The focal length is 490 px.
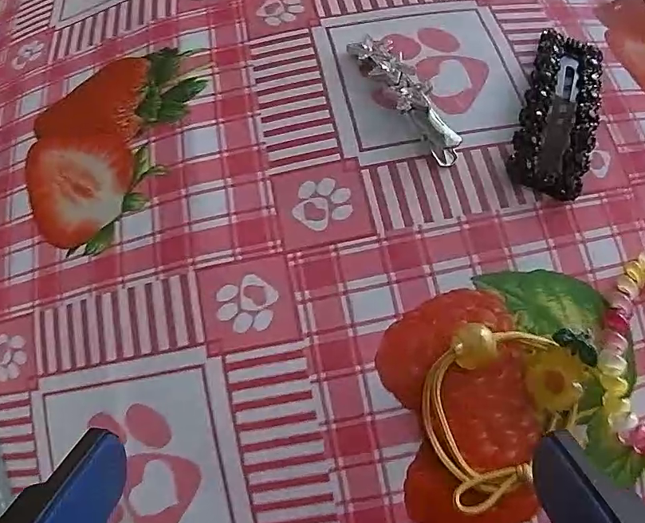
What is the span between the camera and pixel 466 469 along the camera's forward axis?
0.131m

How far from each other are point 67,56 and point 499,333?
0.219 metres

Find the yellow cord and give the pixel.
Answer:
(471, 433)

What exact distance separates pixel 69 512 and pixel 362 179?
5.12 inches

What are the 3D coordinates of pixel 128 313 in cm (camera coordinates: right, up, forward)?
(-6.5, -1.7, 15.6)

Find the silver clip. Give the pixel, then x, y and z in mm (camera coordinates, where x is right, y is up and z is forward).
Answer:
(407, 99), at (29, 55, 159)

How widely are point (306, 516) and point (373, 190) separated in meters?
0.106

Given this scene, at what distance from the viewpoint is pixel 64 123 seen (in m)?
0.184

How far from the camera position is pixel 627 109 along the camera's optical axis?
164 millimetres

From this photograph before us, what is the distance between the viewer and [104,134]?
7.06 inches

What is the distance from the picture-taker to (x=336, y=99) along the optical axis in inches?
6.83

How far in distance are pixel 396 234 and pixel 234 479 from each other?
0.303 feet

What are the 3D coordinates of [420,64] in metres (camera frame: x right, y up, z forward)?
(0.037, 0.076, 0.176)

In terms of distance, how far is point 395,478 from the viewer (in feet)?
0.439

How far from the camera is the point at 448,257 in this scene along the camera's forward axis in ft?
0.501

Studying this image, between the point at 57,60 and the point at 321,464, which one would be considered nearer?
the point at 321,464

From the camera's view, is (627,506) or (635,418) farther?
(635,418)

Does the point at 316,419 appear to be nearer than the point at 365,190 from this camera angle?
Yes

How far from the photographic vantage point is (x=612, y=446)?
0.129 metres
